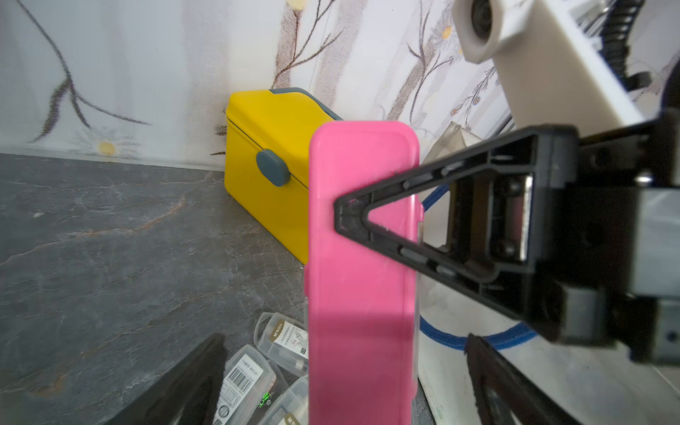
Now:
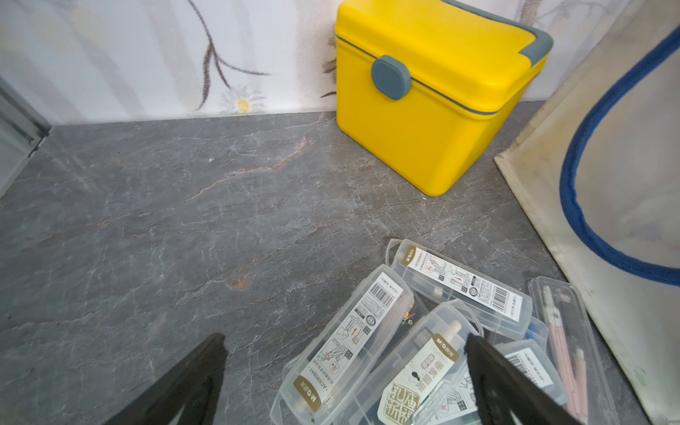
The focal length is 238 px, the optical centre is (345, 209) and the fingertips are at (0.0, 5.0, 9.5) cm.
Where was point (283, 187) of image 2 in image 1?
[145, 254]
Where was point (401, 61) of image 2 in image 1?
[282, 158]
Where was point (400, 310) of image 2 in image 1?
[258, 392]
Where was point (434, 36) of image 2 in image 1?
[308, 147]
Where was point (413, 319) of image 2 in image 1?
[272, 399]
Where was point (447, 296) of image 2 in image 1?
[306, 370]
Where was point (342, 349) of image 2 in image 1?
out of view
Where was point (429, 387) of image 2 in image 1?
out of view
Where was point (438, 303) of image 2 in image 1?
[298, 377]
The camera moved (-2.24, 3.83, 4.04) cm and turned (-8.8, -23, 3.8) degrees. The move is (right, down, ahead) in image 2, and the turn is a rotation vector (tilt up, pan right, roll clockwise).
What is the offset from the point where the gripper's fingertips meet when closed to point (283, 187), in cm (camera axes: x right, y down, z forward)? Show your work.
Match in image 1: (145, 254)
Lens distortion: small, but non-square pixels can throw off triangulation
Estimated depth ≈ 30.7 cm
Right of the camera = (x − centre x) × depth ÷ focal length = (283 − 345) × 30.7 ÷ 238 = -8.0 cm
Down from the camera = (y − centre y) × depth ÷ focal length = (187 − 209) × 30.7 ÷ 238 = -2.8 cm
From the fingertips = (right, down, depth) − fingertips = (-8.0, -2.8, 30.7) − (0.0, 5.0, 9.5) = (-8.0, -7.8, 21.2) cm
Between the fingers? no
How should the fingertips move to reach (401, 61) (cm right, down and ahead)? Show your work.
Match in image 1: (282, 158)
Lens distortion: small, but non-square pixels can throw off triangulation
Estimated depth ≈ 23.3 cm
Right of the camera ≈ 5.4 cm
Down from the camera ≈ -13.6 cm
From the fingertips = (right, down, depth) − fingertips = (5.4, -13.6, 23.3) − (0.0, 5.0, 9.5) = (5.4, -18.6, 13.8) cm
Between the fingers? no
